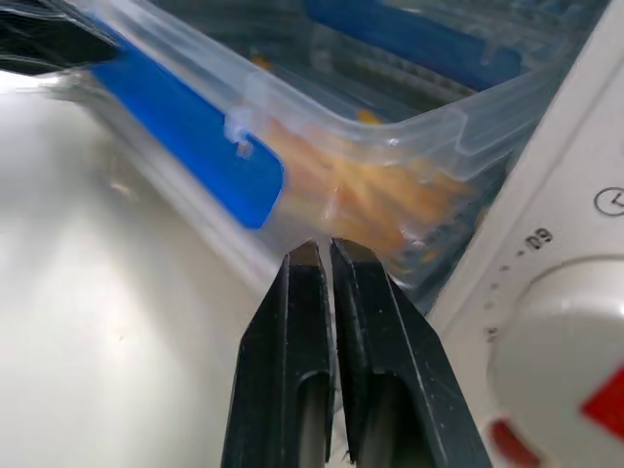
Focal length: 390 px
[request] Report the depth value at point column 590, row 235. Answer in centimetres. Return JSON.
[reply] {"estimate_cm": 8.2}
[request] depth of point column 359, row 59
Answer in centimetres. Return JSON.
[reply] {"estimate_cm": 30.0}
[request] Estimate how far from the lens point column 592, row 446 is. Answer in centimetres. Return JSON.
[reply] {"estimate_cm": 7.8}
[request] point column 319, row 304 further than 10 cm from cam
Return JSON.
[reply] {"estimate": false}
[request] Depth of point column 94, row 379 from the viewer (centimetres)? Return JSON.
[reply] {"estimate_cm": 14.5}
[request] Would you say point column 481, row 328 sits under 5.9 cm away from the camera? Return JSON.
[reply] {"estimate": false}
